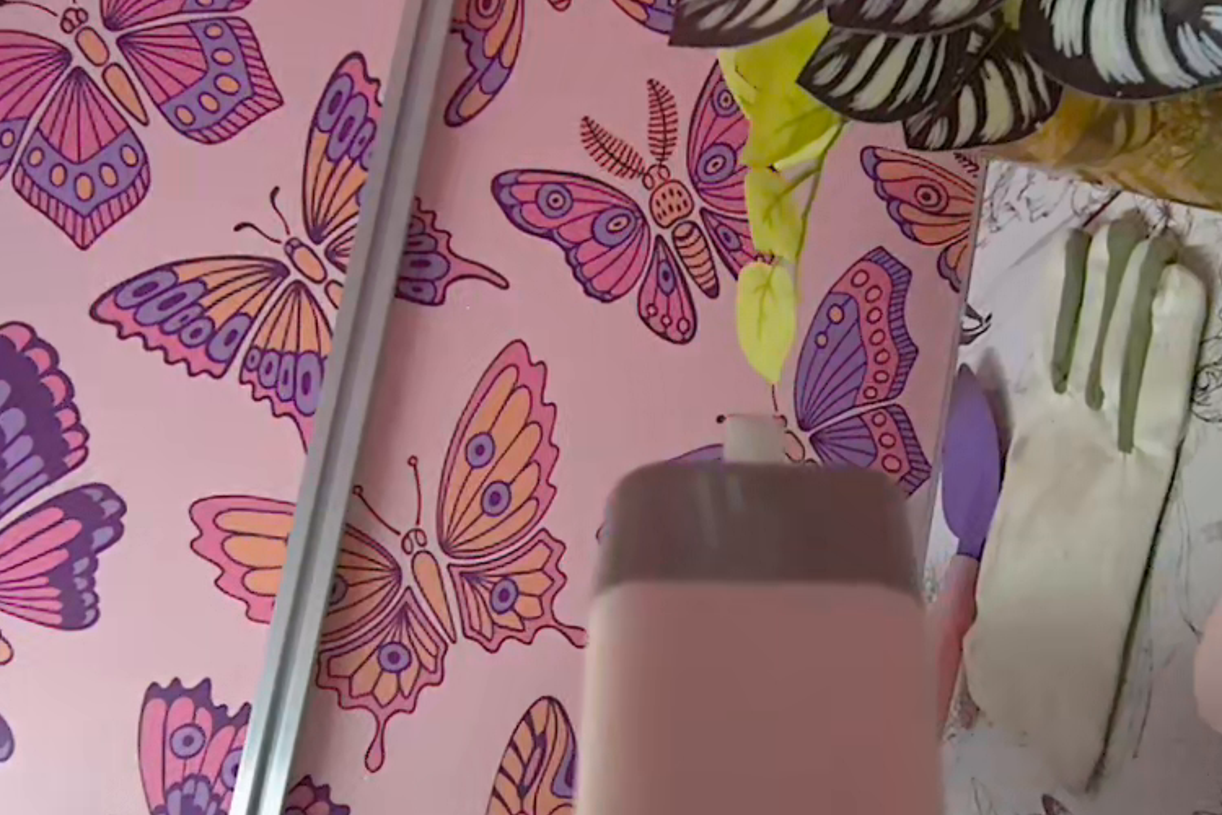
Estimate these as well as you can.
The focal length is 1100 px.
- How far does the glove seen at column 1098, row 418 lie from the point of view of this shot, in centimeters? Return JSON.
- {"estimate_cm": 55.1}
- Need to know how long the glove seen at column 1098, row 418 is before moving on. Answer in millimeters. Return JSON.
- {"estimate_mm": 246}
